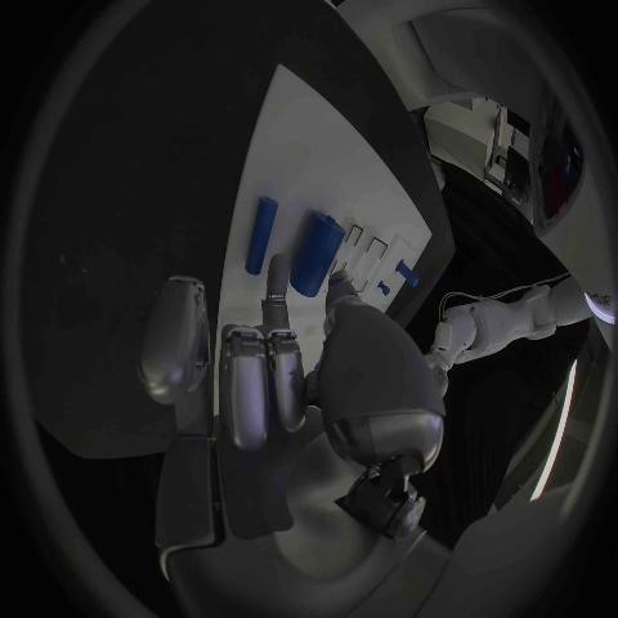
Seen from the camera, the point at [361, 137] lies at a depth of 12.6 cm.
Of the point at [153, 269] and the point at [420, 214], the one with the larger depth is the point at [420, 214].
When the point at [402, 157] and the point at [220, 166] are compared by camera distance, the farther is the point at [402, 157].
Looking through the camera, the point at [220, 240] is about 12.6 cm away.
The z-distance from the camera to the point at [222, 171] is 9.7 cm.
The direct distance between the point at [402, 157] and the point at [220, 240] works out to 21.7 cm.
The distance of the point at [361, 137] from the point at [420, 214] is about 19.5 cm.
